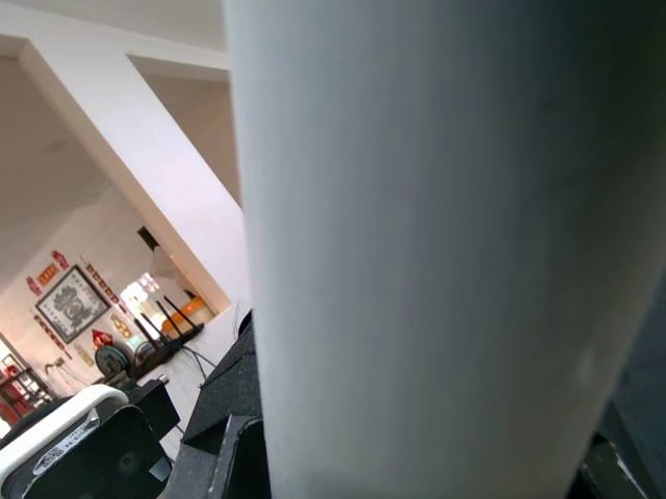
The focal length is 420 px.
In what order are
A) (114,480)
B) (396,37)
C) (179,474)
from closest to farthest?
(396,37), (179,474), (114,480)

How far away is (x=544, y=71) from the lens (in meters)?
0.04

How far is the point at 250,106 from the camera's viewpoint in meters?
0.05

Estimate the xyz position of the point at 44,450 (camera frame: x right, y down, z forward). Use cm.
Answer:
(-10.9, 7.7, 15.9)

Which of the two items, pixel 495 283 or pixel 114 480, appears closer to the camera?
pixel 495 283

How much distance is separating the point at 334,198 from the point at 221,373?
4.6cm

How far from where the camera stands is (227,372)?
0.246ft

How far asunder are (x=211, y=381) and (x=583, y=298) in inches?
2.39

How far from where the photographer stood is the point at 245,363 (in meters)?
0.07

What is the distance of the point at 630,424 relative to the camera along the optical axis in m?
0.32

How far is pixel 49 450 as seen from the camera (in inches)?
6.20

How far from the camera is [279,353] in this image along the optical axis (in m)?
0.06

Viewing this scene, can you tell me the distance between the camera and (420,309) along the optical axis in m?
0.05

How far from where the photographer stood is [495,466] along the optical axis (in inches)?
2.19

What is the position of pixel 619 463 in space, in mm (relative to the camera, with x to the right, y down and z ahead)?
(42, 32, 62)

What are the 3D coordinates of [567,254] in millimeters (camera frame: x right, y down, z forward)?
(25, 1, 46)

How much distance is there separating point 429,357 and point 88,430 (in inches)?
5.66

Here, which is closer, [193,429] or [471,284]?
[471,284]

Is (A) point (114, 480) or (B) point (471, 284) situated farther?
(A) point (114, 480)

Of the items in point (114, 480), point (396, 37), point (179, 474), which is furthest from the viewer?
point (114, 480)

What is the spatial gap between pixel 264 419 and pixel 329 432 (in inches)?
0.50

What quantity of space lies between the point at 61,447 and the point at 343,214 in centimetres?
16.0
